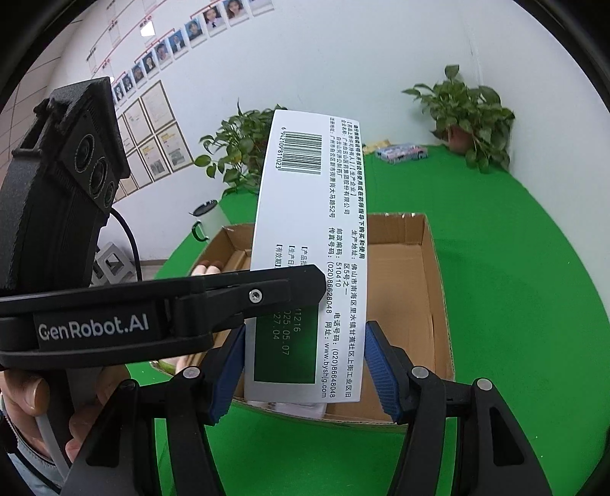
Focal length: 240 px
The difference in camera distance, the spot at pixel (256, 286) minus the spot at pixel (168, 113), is -94cm.
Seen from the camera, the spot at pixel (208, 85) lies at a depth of 88cm.
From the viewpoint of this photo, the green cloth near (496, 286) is 31cm away.
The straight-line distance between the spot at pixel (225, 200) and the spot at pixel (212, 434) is 85cm.
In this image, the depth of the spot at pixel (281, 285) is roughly 9cm.
